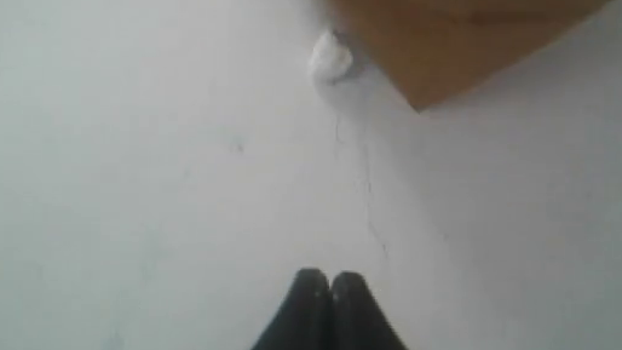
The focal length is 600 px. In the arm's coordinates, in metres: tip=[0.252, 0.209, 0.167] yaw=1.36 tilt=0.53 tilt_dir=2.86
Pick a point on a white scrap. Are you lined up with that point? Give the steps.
White scrap: at (330, 57)
Going straight down, the gripper lands at: (298, 295)
Offset right in the picture ≈ 0.012 m
Offset up in the picture ≈ 0.113 m
Picture right, in the arm's axes = (cos(yaw), sin(yaw)) = (cos(1.36), sin(1.36)) = (0.209, 0.978)
Picture up, in the arm's axes = (-sin(yaw), cos(yaw)) = (-0.978, 0.209)
Move = offset right · picture right + offset up · picture up = 0.012 · (0.209, 0.978) + 0.113 · (-0.978, 0.209) = (-0.108, 0.035) m
Goal = tip + move = (0.252, 0.209) + (-0.108, 0.035) = (0.144, 0.244) m
Distance to move = √((-0.108)² + 0.035²) = 0.114 m
Lined up (within 0.02 m)? 0.114 ≥ 0.02, so no
